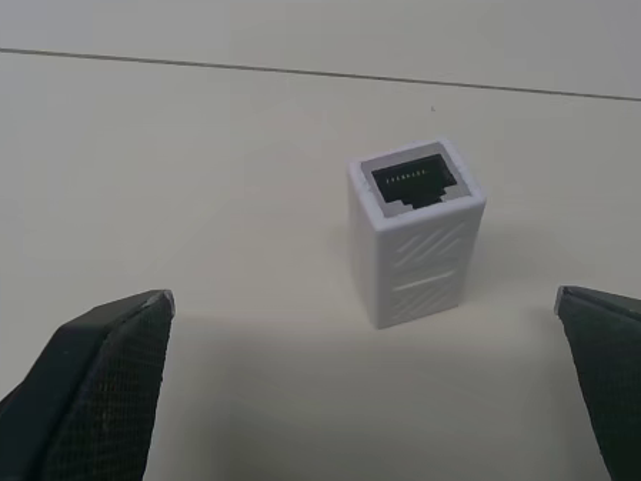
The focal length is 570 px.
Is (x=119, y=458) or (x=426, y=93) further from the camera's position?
(x=426, y=93)

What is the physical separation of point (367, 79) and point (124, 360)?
10.8cm

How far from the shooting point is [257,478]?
0.088 m

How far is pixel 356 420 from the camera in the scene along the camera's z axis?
0.099m

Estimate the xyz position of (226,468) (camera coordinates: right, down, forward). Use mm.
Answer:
(-15, 36, 88)

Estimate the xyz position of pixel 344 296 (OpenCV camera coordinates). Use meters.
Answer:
(0.005, 0.011, 0.115)

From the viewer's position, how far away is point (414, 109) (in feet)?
0.486

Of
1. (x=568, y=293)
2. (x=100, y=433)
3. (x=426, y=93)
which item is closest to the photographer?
(x=100, y=433)

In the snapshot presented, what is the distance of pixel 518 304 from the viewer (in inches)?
4.32

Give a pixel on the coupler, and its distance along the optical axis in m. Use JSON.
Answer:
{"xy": [420, 237], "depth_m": 0.092}

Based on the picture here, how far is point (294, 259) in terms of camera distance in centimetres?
11.9

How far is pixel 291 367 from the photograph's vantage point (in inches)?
4.16

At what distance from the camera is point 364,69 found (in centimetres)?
15.8

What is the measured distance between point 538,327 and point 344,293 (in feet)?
0.125

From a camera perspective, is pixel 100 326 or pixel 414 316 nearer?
pixel 100 326

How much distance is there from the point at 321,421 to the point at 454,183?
0.047 meters

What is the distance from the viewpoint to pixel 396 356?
0.351ft
